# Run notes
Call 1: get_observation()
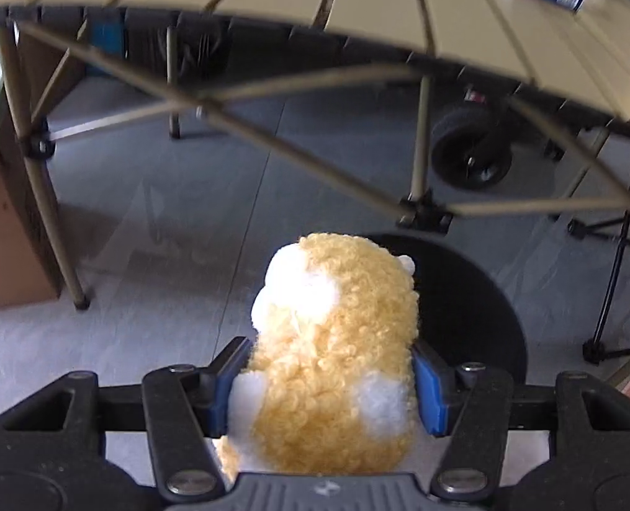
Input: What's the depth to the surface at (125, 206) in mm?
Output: 784 millimetres
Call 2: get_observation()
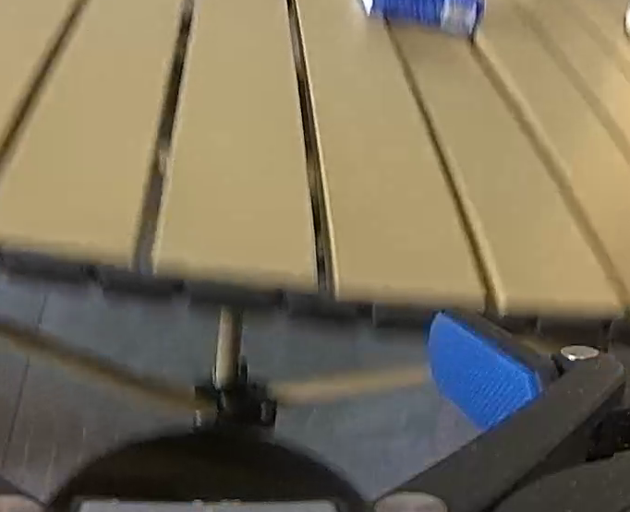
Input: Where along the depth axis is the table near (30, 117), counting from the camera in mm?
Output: 264 millimetres
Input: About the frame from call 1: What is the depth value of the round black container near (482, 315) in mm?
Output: 441 millimetres
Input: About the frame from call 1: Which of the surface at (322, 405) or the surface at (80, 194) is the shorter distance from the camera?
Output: The surface at (322, 405)
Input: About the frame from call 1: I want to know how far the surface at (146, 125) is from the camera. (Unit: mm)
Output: 935 millimetres
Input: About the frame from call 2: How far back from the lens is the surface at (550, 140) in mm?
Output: 338 millimetres
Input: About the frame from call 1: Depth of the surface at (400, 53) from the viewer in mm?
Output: 218 millimetres
